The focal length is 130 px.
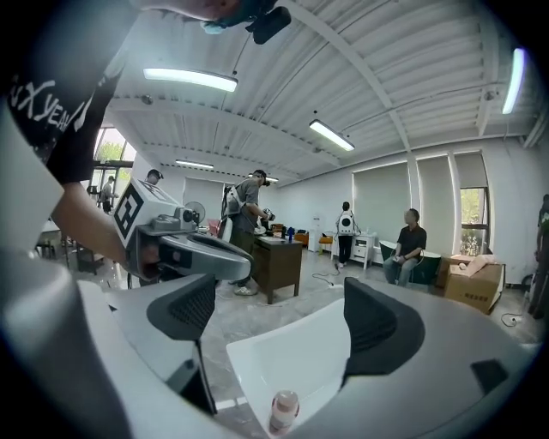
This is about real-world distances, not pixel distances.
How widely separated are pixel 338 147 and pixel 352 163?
0.744 metres

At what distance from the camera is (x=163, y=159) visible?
3.920 meters

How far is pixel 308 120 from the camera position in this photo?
225.1 cm

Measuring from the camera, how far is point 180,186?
484.6cm

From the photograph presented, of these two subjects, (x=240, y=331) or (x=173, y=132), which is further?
(x=173, y=132)

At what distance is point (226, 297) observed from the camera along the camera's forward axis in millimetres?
1601

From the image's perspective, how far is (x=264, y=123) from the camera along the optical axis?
2.471 metres

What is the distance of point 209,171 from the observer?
5.259m

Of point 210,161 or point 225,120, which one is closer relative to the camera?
point 225,120

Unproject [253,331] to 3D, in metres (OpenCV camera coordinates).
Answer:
(-0.221, 1.170, 1.076)

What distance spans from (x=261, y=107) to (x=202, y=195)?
14.899 ft

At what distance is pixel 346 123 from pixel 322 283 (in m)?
3.237

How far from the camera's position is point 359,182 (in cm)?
356.9

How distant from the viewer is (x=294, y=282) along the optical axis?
1734 millimetres

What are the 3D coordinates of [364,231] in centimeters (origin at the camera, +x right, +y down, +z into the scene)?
(256.8, 40.5, 330.4)

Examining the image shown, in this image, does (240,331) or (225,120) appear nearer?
(240,331)

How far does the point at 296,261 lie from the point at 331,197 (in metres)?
3.407
